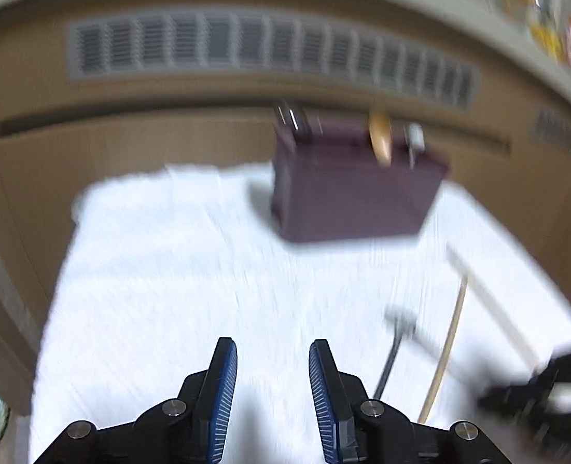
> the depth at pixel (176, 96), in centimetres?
I'd say 34.5 cm.
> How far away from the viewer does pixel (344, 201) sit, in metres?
Pixel (344, 201) sits about 0.302 m away.
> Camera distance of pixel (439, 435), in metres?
Looks like 0.065 m.
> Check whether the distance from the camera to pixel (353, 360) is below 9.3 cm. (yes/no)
no
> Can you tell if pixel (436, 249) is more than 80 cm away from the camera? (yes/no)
no
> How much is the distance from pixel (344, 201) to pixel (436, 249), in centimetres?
Best guess: 14.4 cm.
